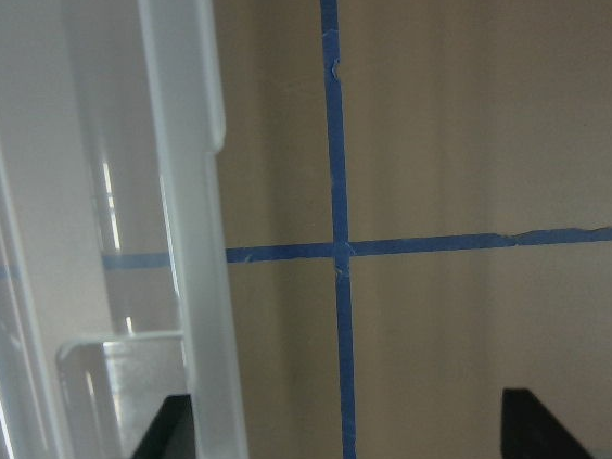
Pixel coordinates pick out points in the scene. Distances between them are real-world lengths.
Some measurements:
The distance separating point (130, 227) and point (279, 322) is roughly 11.7 centimetres.
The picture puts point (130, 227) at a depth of 33.0 centimetres.
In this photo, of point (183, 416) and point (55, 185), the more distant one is point (55, 185).
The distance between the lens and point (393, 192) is 32.5 centimetres.
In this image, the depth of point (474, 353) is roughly 35.2 centimetres.
